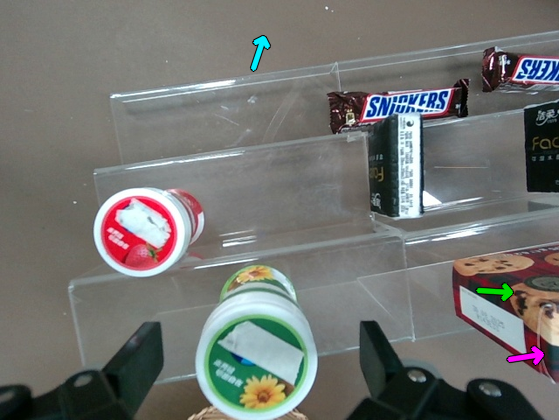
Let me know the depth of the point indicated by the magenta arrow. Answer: 162 mm.
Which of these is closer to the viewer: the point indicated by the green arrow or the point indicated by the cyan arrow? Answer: The point indicated by the green arrow.
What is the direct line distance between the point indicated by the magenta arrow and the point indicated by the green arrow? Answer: 31 mm.
